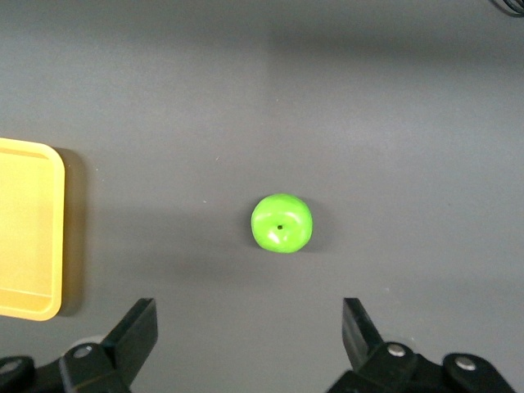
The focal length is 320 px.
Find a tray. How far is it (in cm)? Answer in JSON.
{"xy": [31, 167], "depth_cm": 45.9}
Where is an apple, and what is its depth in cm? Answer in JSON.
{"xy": [281, 217], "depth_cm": 37.7}
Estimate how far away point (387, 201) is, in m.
0.436
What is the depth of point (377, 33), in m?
0.405
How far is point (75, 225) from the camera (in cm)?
47.3
